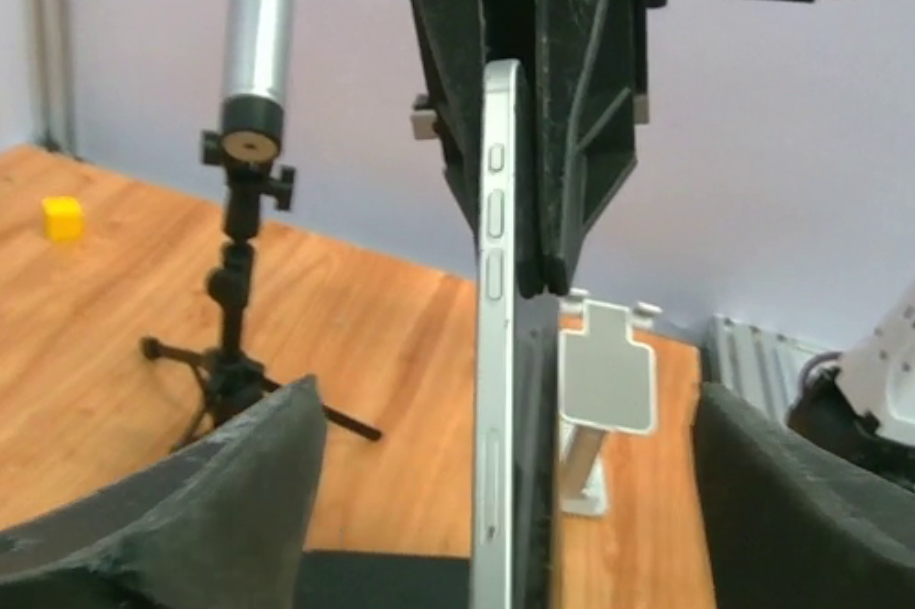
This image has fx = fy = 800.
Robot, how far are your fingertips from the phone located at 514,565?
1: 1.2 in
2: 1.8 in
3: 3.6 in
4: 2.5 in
1: 1.2 in
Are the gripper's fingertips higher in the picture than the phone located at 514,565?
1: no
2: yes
2: yes
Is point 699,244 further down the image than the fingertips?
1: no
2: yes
1: no
